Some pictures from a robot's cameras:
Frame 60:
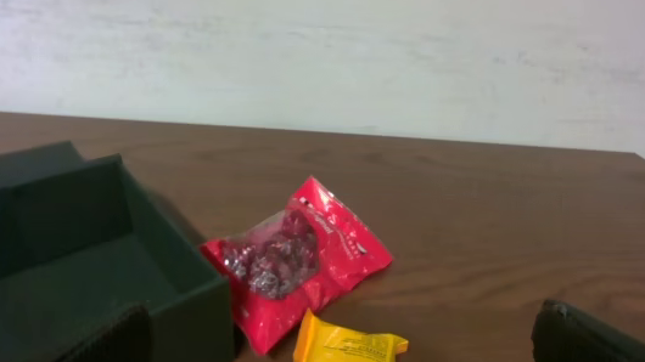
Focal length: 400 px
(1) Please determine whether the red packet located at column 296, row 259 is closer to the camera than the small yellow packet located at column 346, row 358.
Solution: No.
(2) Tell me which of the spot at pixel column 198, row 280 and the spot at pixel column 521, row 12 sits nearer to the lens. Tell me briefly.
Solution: Going with the spot at pixel column 198, row 280.
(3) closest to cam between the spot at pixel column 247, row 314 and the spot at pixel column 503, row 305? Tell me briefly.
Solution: The spot at pixel column 247, row 314, it seems.
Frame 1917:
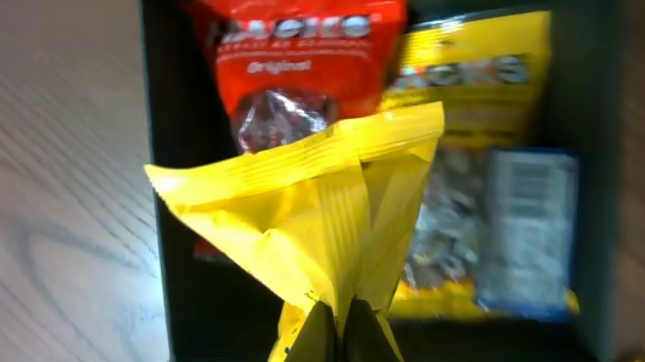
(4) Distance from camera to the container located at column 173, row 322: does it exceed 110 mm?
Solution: Yes.
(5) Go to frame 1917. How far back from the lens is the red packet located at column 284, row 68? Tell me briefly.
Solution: Close to 191 mm.
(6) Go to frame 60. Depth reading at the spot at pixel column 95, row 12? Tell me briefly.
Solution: 541 mm from the camera.
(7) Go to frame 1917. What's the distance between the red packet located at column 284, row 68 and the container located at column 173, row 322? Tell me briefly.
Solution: About 131 mm.
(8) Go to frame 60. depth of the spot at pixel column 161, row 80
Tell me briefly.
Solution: Approximately 585 mm.
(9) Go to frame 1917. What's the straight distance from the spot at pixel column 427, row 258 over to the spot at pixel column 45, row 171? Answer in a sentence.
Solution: It comes to 259 mm.
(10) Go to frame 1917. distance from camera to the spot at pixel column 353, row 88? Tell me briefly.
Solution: 193 mm.
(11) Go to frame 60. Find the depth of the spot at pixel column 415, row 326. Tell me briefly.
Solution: Roughly 304 mm from the viewpoint.
